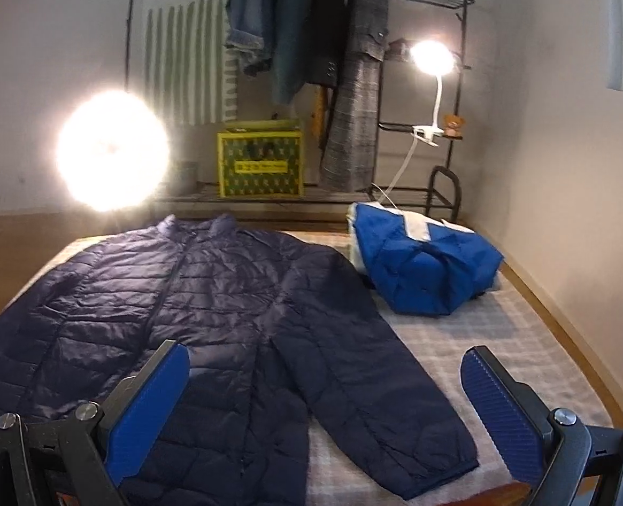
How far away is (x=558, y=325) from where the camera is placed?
1044 millimetres

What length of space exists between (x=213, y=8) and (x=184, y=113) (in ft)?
1.518

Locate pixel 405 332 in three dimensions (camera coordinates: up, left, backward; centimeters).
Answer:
(-14.0, -16.4, -54.9)

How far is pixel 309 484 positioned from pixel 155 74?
4.715ft

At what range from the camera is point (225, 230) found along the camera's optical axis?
2.573 feet

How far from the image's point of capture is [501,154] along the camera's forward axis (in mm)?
1508

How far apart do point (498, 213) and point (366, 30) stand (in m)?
1.220

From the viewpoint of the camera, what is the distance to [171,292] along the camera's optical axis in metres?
0.577

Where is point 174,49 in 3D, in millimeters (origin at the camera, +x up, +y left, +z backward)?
(820, 564, -1065)

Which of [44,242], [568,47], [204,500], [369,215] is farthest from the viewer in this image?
[44,242]

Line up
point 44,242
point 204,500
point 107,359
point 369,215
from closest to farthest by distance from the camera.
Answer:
point 204,500, point 107,359, point 369,215, point 44,242

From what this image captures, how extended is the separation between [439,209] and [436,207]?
0.249 feet

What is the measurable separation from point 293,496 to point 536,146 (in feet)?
5.252

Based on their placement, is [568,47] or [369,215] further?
[568,47]

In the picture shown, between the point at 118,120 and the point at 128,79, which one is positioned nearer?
the point at 118,120

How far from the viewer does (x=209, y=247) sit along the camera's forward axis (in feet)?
2.376

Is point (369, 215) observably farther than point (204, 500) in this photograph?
Yes

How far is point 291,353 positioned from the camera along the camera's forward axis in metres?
0.451

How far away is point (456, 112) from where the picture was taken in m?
1.267

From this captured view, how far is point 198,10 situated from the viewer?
0.992 meters

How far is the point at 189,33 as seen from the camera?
3.404 feet

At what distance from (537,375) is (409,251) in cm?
34.5

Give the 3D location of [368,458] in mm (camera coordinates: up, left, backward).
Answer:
(-244, -65, -331)
